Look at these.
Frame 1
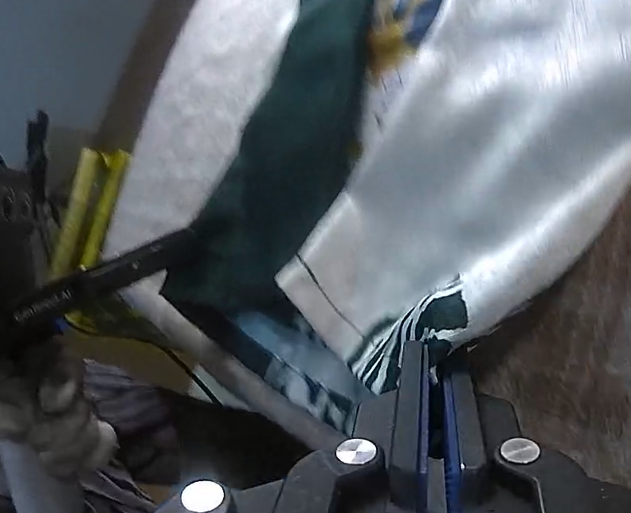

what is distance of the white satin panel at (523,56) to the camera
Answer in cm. 15.7 centimeters
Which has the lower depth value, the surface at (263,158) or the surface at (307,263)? The surface at (307,263)
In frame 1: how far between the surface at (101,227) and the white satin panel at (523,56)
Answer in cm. 78.3 centimeters
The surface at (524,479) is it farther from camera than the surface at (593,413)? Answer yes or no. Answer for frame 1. No
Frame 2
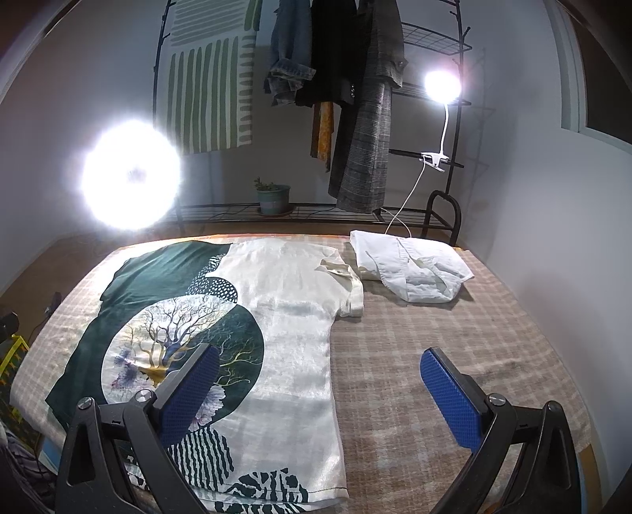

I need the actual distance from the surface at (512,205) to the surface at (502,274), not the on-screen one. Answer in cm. 36.7 centimeters
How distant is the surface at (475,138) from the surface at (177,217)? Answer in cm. 178.8 centimeters
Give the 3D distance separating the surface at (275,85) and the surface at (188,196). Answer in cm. 117.0 centimeters
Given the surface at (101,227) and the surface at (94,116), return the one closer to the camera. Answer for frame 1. The surface at (101,227)
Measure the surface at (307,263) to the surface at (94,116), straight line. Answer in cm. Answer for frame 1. 271.0 centimeters
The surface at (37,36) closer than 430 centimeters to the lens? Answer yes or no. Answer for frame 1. Yes
